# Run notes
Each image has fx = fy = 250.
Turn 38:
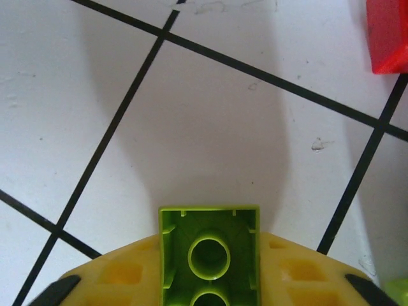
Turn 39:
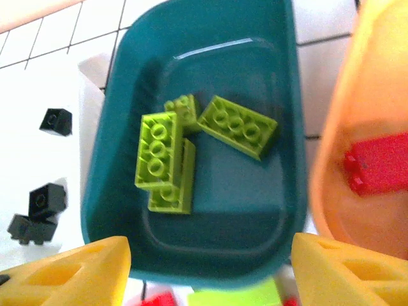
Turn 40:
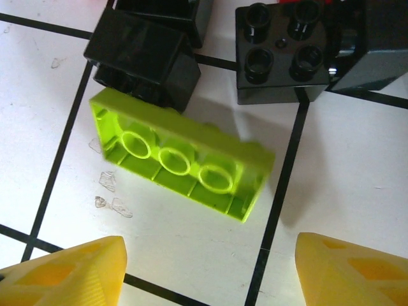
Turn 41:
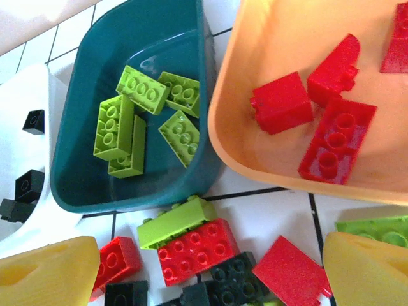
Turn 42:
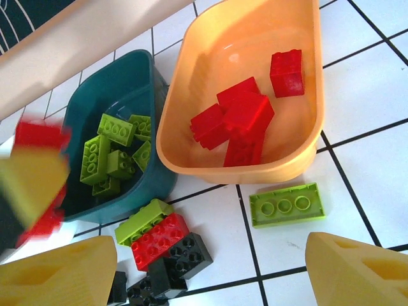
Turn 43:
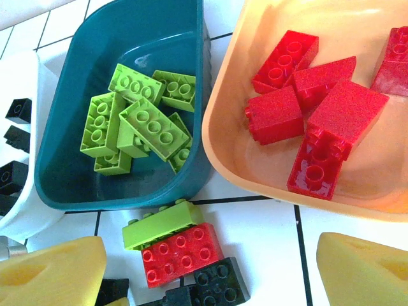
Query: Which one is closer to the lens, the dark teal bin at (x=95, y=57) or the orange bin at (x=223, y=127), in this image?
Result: the orange bin
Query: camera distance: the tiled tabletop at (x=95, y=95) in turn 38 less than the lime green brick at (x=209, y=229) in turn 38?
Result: no
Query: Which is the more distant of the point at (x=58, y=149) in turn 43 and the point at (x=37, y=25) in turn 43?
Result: the point at (x=37, y=25) in turn 43
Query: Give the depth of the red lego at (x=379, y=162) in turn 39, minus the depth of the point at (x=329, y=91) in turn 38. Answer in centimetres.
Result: 5.6 cm
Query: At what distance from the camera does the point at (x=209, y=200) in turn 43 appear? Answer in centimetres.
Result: about 23.1 cm
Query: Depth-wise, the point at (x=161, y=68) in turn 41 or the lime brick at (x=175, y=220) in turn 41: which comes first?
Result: the lime brick at (x=175, y=220) in turn 41
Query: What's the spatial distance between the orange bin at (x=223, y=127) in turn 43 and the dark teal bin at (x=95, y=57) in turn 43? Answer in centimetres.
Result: about 21.3 cm
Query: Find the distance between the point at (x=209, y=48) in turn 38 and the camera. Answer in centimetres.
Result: about 11.1 cm
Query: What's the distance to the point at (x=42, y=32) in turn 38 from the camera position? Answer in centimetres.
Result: about 12.4 cm
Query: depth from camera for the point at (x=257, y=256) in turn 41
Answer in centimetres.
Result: about 19.9 cm
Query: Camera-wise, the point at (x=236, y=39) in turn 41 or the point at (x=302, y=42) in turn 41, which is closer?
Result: the point at (x=236, y=39) in turn 41
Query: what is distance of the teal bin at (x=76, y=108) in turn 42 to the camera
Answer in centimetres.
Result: about 40.1 cm
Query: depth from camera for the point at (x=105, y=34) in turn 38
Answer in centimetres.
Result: about 11.9 cm
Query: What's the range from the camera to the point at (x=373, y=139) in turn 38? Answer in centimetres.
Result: about 9.6 cm
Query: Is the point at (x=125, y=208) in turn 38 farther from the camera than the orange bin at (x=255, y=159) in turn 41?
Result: no
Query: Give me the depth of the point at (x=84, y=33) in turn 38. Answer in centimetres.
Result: about 12.1 cm
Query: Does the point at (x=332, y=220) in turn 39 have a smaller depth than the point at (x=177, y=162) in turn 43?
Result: yes
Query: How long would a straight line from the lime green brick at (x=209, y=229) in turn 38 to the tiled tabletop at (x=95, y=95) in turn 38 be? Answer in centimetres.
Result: about 8.0 cm
